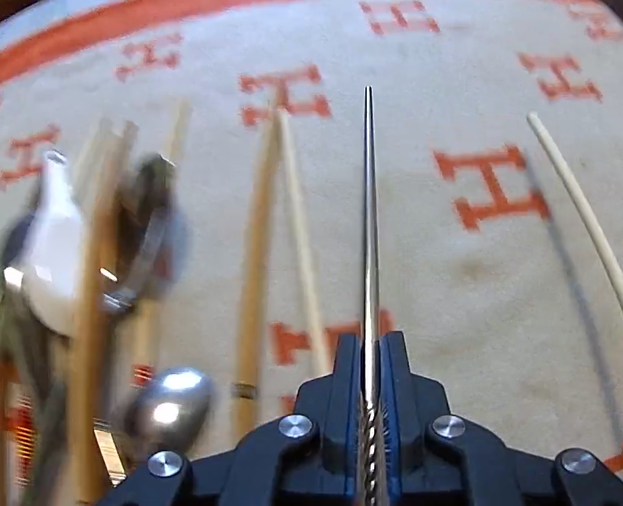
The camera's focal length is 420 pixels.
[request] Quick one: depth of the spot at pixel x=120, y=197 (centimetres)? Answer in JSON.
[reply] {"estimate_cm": 17.5}
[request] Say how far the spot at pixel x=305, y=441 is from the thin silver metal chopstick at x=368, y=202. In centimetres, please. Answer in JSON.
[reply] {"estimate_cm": 12.7}
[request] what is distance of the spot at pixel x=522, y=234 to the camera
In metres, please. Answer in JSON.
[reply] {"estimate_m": 0.174}
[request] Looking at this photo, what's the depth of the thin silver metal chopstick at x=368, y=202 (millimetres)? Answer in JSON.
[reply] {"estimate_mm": 187}
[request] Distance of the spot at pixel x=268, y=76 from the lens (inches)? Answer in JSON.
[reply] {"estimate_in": 9.3}
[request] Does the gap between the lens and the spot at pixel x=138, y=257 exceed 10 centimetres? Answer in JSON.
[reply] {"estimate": true}
